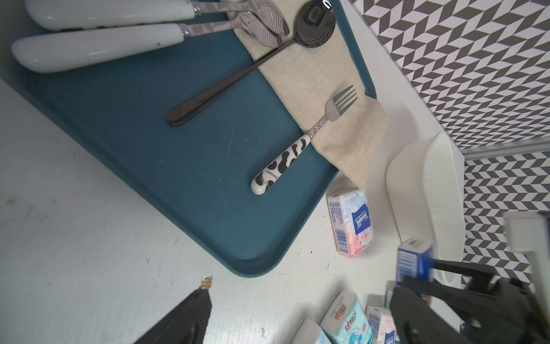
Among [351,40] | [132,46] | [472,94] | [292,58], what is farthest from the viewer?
[472,94]

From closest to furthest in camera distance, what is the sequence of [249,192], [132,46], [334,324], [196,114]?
[132,46] < [196,114] < [249,192] < [334,324]

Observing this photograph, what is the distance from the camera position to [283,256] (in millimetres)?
191

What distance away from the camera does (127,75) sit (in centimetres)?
13.1

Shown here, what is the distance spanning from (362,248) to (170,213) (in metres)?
0.225

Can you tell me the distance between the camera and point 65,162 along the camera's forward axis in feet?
0.381

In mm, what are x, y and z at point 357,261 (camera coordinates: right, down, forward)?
(103, 111, 288)

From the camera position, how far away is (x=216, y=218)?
164mm

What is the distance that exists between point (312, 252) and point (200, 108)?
0.617 ft

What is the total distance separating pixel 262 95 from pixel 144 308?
0.629 feet

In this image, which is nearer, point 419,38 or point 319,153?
point 319,153

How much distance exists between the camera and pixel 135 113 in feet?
0.438

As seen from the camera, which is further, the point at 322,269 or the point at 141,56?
the point at 322,269

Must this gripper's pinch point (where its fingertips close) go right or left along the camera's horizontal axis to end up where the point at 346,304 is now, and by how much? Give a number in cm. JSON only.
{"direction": "right", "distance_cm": 7.3}

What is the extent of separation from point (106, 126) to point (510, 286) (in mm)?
366

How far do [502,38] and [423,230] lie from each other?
360 mm

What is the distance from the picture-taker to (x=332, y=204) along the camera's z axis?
24.7cm

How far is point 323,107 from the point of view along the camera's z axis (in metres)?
0.234

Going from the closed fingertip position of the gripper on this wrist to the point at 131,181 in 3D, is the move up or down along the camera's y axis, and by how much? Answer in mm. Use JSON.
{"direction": "up", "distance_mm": 50}

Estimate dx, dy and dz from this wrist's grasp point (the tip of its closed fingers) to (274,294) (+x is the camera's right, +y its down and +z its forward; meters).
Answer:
(-0.014, 0.060, 0.106)

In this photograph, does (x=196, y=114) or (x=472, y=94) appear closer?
(x=196, y=114)

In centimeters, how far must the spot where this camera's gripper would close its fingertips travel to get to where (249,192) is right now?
10.4

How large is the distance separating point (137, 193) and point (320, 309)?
22.7 cm

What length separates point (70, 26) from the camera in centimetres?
11.0

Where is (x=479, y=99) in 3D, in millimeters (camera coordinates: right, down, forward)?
(480, -194, 484)

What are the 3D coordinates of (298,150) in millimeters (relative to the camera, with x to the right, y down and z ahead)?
(12, -31, 203)

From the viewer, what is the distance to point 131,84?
0.132 metres
